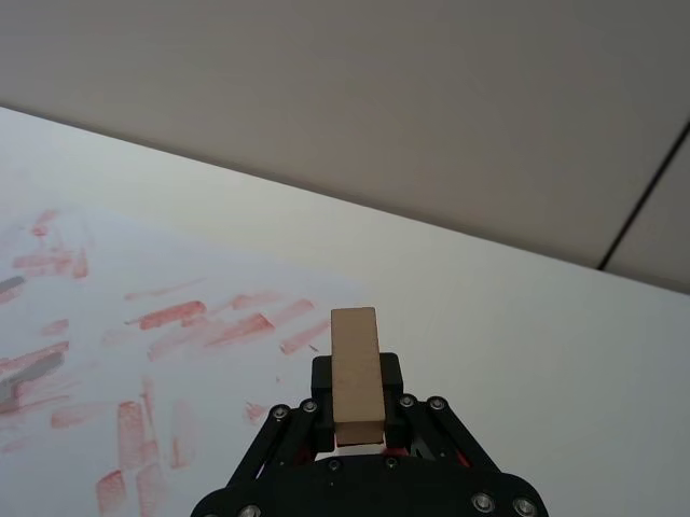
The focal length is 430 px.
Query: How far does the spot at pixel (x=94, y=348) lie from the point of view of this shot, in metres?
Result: Looks like 0.263 m.
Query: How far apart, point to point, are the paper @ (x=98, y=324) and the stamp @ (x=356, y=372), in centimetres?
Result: Somewhere around 20.6 cm.
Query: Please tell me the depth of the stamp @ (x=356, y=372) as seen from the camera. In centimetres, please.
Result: Approximately 15.0 cm.
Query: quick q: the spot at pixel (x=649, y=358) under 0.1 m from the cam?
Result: no
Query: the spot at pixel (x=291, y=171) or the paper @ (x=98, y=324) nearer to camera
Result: I'd say the paper @ (x=98, y=324).
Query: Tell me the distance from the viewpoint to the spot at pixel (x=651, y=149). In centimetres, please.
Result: Approximately 28.7 cm.
